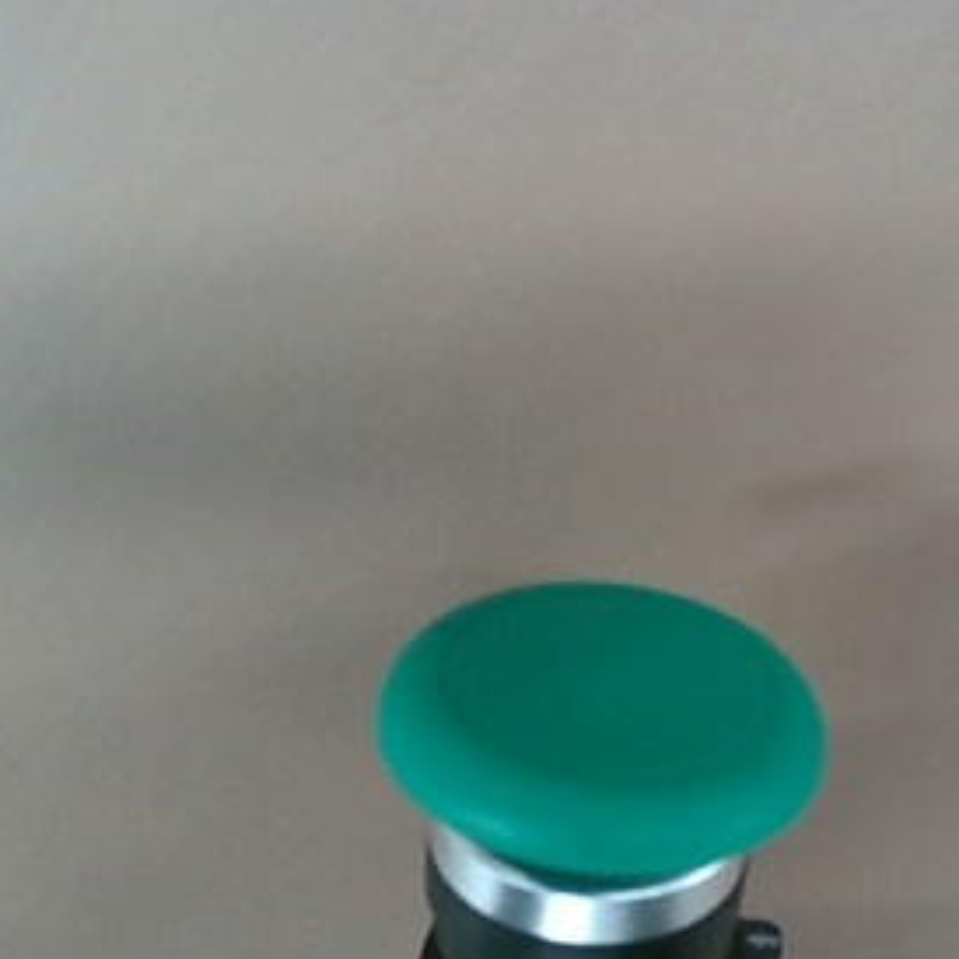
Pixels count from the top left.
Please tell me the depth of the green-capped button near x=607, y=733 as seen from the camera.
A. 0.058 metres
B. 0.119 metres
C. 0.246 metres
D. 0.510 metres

B

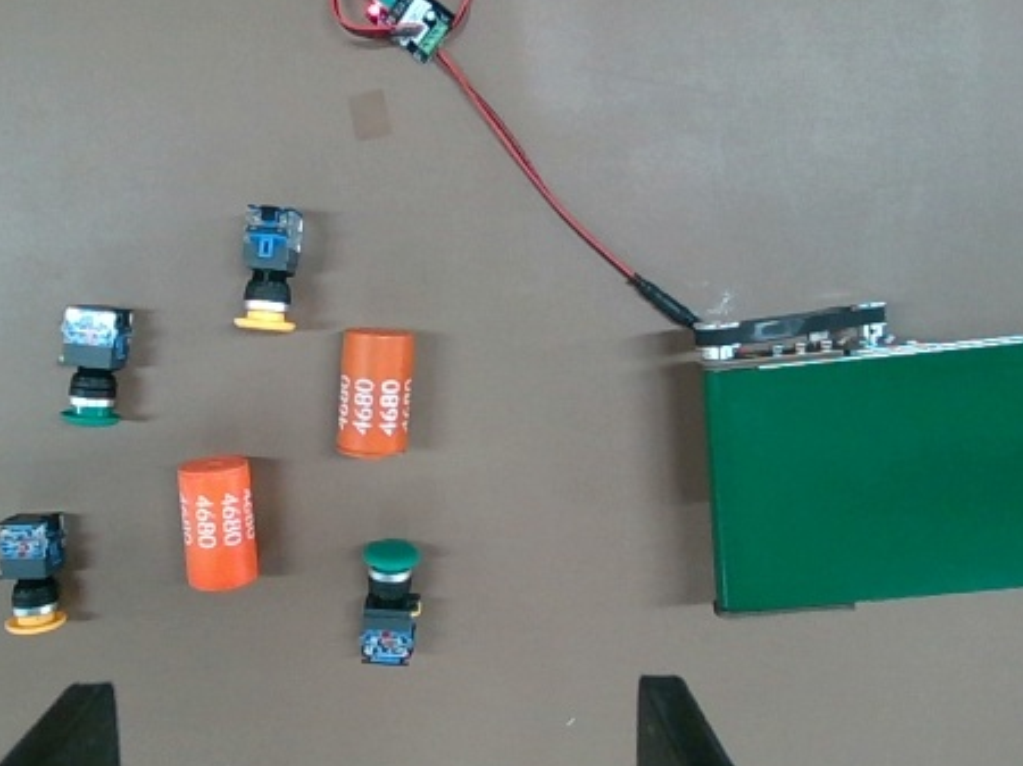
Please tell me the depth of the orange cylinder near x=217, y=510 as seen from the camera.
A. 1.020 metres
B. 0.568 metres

B

